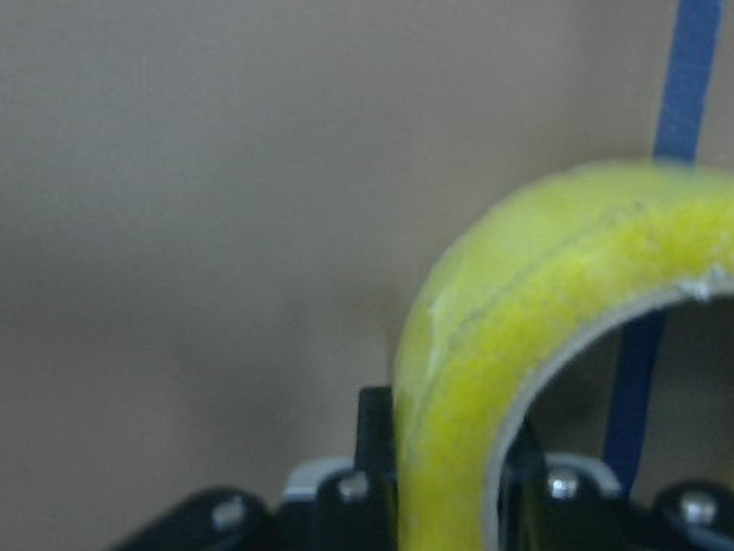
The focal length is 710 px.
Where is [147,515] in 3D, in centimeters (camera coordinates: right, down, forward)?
(-5.4, 5.9, 17.8)

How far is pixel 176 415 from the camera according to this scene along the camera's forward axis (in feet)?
0.565

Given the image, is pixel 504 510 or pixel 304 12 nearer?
pixel 504 510

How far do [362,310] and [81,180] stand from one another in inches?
2.70

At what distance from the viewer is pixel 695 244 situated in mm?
109

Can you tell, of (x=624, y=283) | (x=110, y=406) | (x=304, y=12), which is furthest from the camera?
(x=110, y=406)

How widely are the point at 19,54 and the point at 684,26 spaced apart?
143 millimetres

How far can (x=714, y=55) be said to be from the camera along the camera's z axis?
15.6 centimetres

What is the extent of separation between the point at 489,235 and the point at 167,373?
0.083 metres

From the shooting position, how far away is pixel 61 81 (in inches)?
6.01

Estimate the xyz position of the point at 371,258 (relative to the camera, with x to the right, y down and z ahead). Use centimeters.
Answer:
(0.1, -0.4, 16.4)

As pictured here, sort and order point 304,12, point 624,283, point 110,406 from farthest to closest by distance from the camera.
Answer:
point 110,406, point 304,12, point 624,283

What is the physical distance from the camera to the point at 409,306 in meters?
0.168

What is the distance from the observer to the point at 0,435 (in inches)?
6.76

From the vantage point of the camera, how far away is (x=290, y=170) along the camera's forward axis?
0.521ft

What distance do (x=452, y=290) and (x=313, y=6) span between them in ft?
0.226

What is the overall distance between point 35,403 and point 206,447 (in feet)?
0.134

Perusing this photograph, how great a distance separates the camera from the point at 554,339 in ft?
0.364

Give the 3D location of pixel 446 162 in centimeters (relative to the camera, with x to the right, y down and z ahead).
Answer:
(1.8, -2.5, 16.0)

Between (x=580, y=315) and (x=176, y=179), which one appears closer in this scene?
(x=580, y=315)

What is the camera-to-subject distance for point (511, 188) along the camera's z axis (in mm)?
162

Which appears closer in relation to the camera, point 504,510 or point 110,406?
point 504,510
